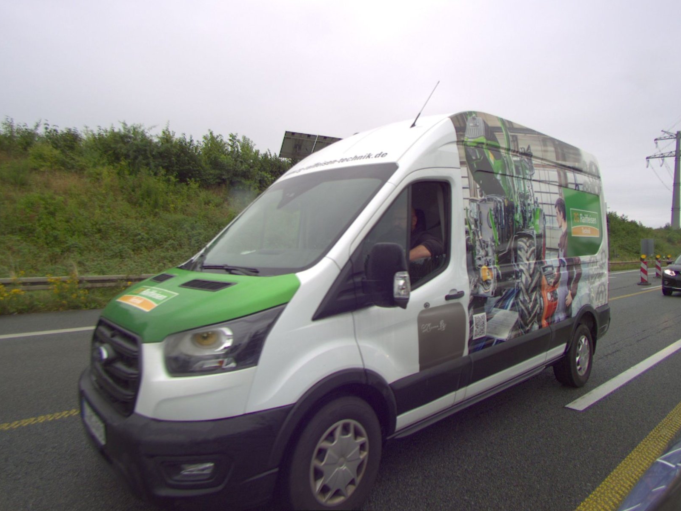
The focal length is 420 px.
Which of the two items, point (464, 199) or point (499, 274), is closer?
point (464, 199)

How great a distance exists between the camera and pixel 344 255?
2.40 metres

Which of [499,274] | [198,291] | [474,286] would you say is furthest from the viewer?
[499,274]

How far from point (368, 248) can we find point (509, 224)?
5.43ft

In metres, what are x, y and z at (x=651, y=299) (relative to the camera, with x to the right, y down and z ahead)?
(9.89, 1.35, 13.66)

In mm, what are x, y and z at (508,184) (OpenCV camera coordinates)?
(1441, -585, 3656)

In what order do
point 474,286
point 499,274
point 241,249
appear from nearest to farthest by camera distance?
point 474,286 < point 499,274 < point 241,249

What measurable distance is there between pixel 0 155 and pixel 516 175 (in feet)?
68.3

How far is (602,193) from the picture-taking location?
17.2 feet

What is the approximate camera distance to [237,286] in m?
2.48

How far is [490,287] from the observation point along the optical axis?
3.36m

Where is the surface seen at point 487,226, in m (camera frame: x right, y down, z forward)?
(1.18, -0.22, 3.41)

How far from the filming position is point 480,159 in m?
3.34

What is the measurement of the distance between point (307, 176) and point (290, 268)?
4.49 ft

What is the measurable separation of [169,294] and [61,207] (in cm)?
1543

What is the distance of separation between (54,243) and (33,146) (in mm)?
6313

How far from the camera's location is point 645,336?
24.9 feet

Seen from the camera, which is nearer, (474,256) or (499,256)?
(474,256)

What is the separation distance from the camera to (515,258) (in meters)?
3.65

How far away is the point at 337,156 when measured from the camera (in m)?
3.68

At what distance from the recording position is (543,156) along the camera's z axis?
13.9 ft

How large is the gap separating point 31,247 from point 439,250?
15268 millimetres

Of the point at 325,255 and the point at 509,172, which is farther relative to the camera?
the point at 509,172
